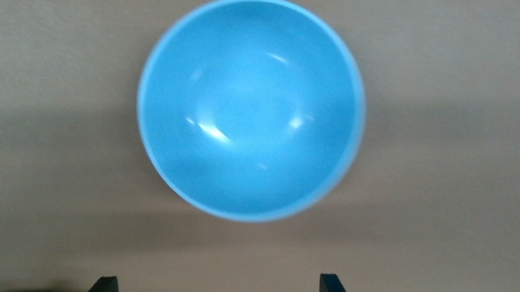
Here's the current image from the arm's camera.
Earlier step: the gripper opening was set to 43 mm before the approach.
Estimate how far the bowl at x=251, y=106 sits to the left or right of the gripper tips. No need to be exact. Tell me briefly.
Approximately 17 mm to the right.
How far away from the viewer does the bowl at x=251, y=106 sit? No need to be exact. Tell me briefly.
Looks like 253 mm.
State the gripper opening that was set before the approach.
The gripper opening was set to 43 mm.
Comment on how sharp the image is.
The image is rather soft and slightly blurry.
Robot, how far up or down in your own frame do you need to shift to line up with the bowl at x=251, y=106? No need to be exact. Tell me briefly.
A correction of 89 mm up.
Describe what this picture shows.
A shiny blue bowl sits on a plain brownish-grey surface, seen from above, with two dark gripper tips at the bottom edge.
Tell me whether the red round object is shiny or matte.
It's shiny, but blue rather than red.
